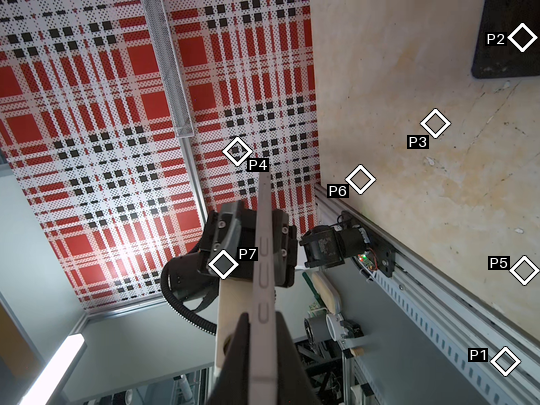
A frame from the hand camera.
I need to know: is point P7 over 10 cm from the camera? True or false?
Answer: True.
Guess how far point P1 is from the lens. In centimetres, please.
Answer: 29.5 cm.
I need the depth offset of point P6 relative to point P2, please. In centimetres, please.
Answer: 32.7 cm.
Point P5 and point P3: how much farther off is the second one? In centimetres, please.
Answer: 6.4 cm.
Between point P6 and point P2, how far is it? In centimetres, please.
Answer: 34.0 cm.
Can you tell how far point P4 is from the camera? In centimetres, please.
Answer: 75.2 cm.
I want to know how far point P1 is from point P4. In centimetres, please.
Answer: 69.3 cm.
